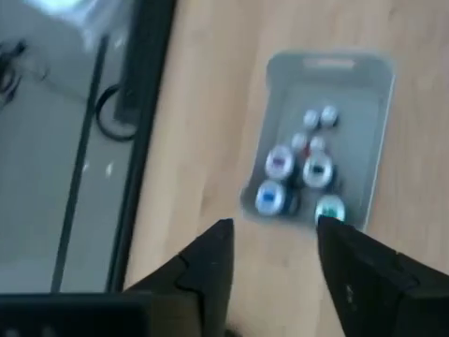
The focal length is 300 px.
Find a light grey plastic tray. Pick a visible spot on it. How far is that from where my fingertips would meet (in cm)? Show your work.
Where the fingertips would meet: at (273, 224), depth ≈ 11.0 cm
Light grey plastic tray: at (343, 80), depth ≈ 37.2 cm
Forward = object depth - fingertip depth = 37.2 - 11.0 = 26.2 cm
Right of the fingertips ≈ 11.0 cm
Down from the fingertips ≈ -13.2 cm
Distance = √(forward² + right² + down²) = √(26.2² + 11.0² + (-13.2)²) = 31.3 cm
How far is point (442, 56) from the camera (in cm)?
35.6
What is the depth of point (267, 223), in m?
0.408
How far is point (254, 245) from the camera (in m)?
0.410
